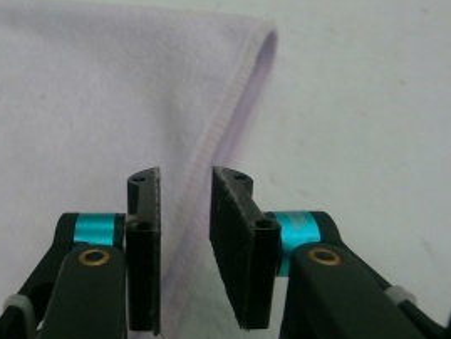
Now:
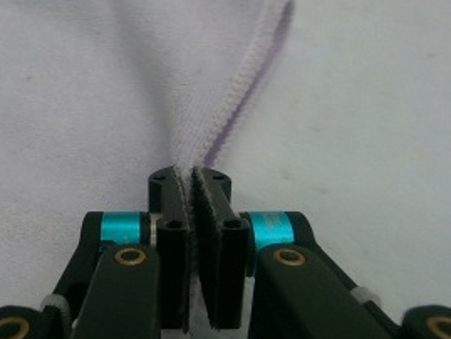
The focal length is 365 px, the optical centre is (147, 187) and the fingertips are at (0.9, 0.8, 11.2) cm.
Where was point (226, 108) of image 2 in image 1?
[221, 125]
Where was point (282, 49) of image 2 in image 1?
[269, 75]
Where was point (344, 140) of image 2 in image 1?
[325, 152]
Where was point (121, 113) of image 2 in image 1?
[113, 128]
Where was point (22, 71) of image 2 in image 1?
[38, 91]
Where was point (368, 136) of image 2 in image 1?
[346, 149]
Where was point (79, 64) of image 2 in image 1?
[85, 86]
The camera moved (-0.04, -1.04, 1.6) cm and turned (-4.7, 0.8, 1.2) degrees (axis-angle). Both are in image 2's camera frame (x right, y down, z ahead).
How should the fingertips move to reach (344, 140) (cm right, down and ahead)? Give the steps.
Match in image 1: (325, 152)
Lens distortion: small
With the camera's turn undone = (325, 152) rotated by (4.7, -0.8, -1.2) degrees = (320, 118)
Parallax in x = 320 − 344 = -24 px
Pixels from centre = 320 − 147 = 173 px
Depth = (focal length × move right − pixels from centre × move ahead) / parallax = (365 × (-0.04) − 173 × 1.6) / (-24) = (-14.6 − 276.8) / (-24) = -291.4 / (-24) = 12.1 cm
Right of the camera = (x − centre x) × depth / focal length = (344 − 147) × 12.1 / 365 = 6.5 cm
Down from the camera = (y − centre y) × depth / focal length = (140 − 187) × 12.1 / 365 = -1.6 cm
From the fingertips = (right, down, depth) − fingertips = (6.5, -1.6, 12.1) − (0.9, 0.8, 11.2) = (5.6, -2.4, 0.9) cm
Between the fingers? no
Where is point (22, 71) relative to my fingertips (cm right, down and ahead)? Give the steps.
Match in image 1: (38, 91)
Lens distortion: small
With the camera's turn undone = (38, 91) rotated by (4.7, -0.8, -1.2) degrees = (27, 60)
Parallax in y = 60 − 71 = -11 px
Pixels from centre = 60 − 187 = -127 px
Depth = (focal length × move down − pixels from centre × move ahead) / parallax = (365 × (-1.04) − (-127) × 1.6) / (-11) = (-379.6 − (-203.2)) / (-11) = -176.4 / (-11) = 16.0 cm
Right of the camera = (x − centre x) × depth / focal length = (22 − 147) × 16.0 / 365 = -5.5 cm
Down from the camera = (y − centre y) × depth / focal length = (71 − 187) × 16.0 / 365 = -5.1 cm
From the fingertips = (right, down, depth) − fingertips = (-5.5, -5.1, 16.0) − (0.9, 0.8, 11.2) = (-6.4, -5.9, 4.8) cm
Between the fingers? no
